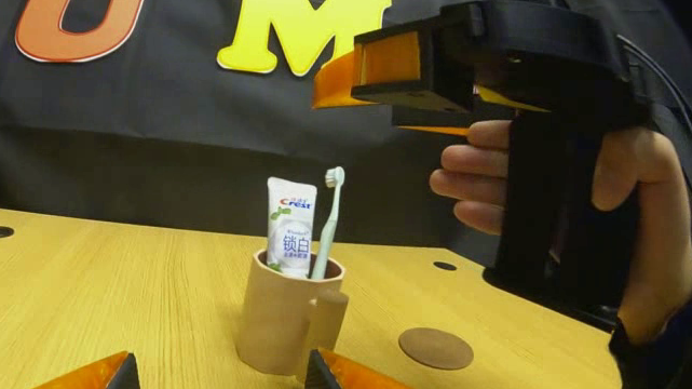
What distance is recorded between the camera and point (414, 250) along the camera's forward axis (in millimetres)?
776

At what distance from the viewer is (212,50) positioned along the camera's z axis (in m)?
0.543

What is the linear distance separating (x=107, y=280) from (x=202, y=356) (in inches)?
6.76

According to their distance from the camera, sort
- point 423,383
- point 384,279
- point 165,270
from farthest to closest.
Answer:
point 384,279 > point 165,270 > point 423,383

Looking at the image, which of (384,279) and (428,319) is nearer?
(428,319)

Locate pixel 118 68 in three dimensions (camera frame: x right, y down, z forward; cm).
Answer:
(-37.5, -26.7, 47.3)

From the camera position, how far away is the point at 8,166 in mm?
395

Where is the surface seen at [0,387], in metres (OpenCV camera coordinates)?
(-0.201, 0.141, 0.098)

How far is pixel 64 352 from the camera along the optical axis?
6.46 inches

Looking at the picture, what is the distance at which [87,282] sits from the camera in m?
0.280

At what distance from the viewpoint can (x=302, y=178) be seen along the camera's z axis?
25.00 inches

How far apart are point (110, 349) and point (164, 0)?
0.662 metres

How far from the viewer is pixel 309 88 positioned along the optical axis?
61.4 cm

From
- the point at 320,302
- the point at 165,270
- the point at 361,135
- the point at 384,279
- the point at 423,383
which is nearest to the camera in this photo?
the point at 320,302

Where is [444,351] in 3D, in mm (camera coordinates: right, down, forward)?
(118, 179, 325)

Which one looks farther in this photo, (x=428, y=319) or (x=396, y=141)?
(x=396, y=141)

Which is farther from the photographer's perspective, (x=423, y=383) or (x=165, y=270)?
(x=165, y=270)

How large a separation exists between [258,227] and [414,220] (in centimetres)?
35.5

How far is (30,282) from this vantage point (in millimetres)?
232

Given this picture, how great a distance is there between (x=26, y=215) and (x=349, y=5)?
0.796 meters

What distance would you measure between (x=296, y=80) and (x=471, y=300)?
1.697ft

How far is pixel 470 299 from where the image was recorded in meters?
0.505

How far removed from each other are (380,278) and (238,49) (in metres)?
0.506
